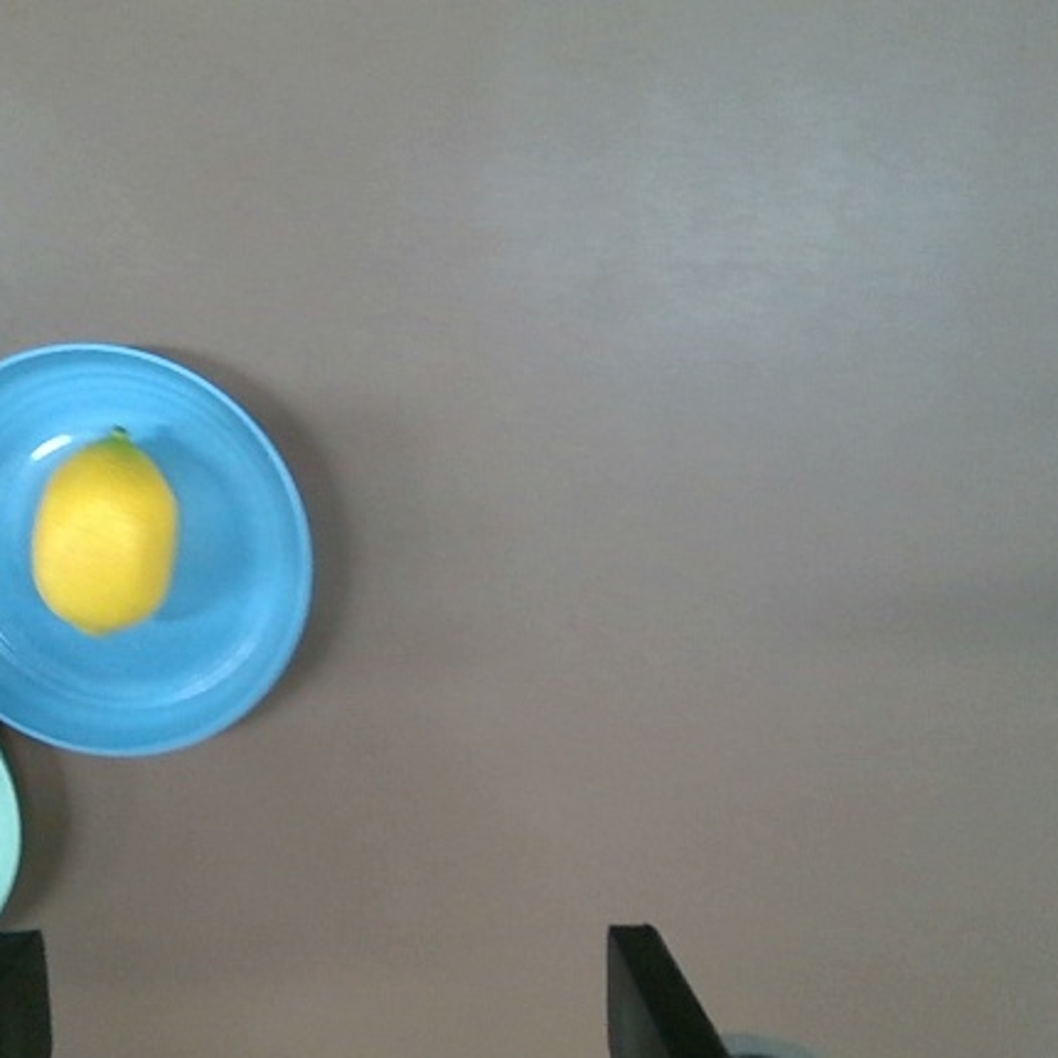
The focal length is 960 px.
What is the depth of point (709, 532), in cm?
44.6
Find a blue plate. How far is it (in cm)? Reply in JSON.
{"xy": [242, 638], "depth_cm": 45.7}
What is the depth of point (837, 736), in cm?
46.7
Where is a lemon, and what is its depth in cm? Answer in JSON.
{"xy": [107, 532], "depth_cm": 40.2}
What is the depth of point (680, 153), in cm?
40.5
